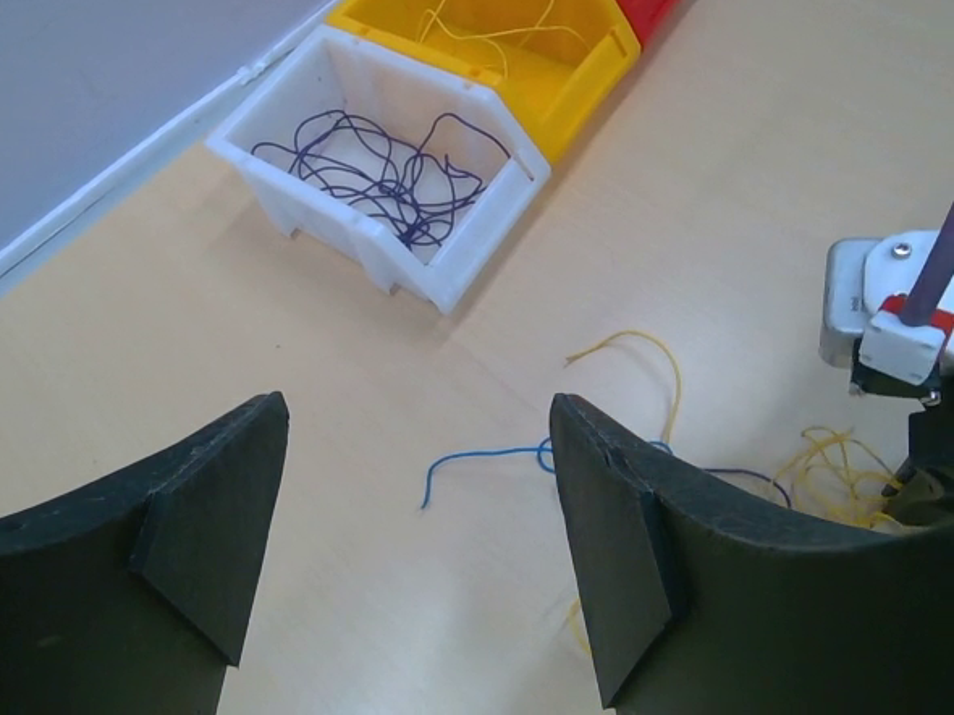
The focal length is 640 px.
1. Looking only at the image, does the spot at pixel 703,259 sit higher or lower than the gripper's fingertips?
The spot at pixel 703,259 is higher in the image.
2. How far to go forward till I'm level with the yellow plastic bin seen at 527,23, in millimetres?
Close to 393 millimetres.
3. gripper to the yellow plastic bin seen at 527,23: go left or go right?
Right for the yellow plastic bin seen at 527,23.
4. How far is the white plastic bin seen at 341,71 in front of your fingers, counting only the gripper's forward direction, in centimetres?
Still 33.5 centimetres.
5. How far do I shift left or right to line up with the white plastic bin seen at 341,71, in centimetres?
Should be 6.2 centimetres left.
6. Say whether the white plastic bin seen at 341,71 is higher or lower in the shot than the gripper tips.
The white plastic bin seen at 341,71 is higher in the shot.
